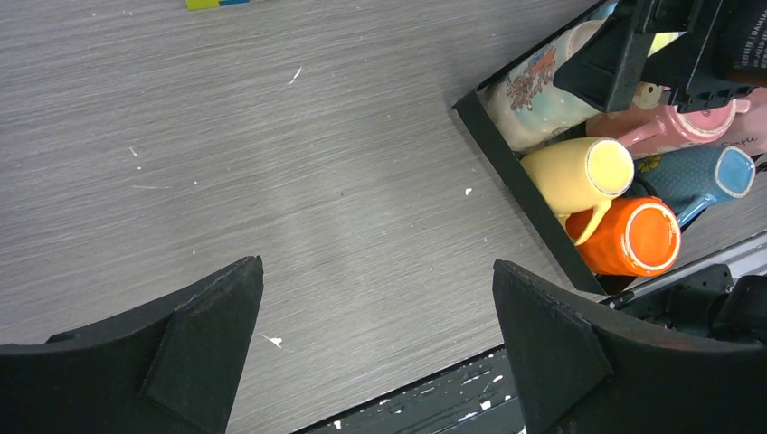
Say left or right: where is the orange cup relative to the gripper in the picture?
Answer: Right.
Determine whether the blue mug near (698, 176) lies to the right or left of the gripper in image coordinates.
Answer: Right.
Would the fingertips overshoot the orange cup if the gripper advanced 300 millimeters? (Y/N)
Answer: Y.
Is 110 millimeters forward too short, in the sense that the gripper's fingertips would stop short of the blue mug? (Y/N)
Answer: Y.
